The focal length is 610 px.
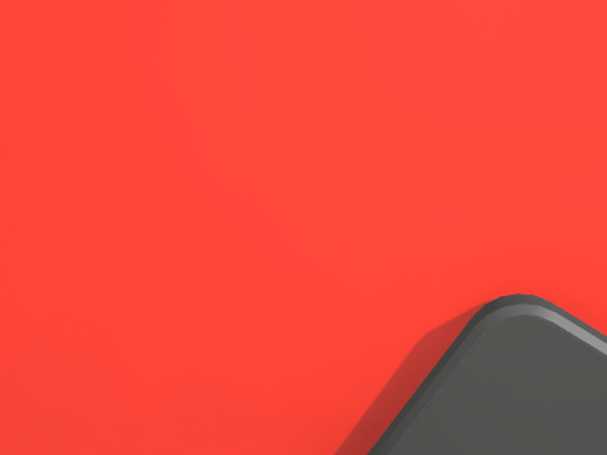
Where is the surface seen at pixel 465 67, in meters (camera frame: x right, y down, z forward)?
(0.030, -0.029, 0.111)

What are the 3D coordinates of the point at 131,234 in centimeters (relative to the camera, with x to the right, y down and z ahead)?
(-3.7, 0.2, 13.4)

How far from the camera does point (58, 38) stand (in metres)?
0.12

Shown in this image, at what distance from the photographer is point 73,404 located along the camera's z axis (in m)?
0.15

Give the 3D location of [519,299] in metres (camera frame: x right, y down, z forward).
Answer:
(0.042, 0.014, 0.117)

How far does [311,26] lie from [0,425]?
0.406 feet

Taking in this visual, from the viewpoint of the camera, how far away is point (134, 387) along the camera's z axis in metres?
0.15

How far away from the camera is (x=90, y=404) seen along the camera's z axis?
15.0 cm

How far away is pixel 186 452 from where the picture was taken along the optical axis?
149 mm

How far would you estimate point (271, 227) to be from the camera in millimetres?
128

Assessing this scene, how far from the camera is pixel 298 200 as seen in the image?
0.12 meters

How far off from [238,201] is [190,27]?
0.03m

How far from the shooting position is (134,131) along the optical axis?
127mm

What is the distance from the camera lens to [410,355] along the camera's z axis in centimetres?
13.0
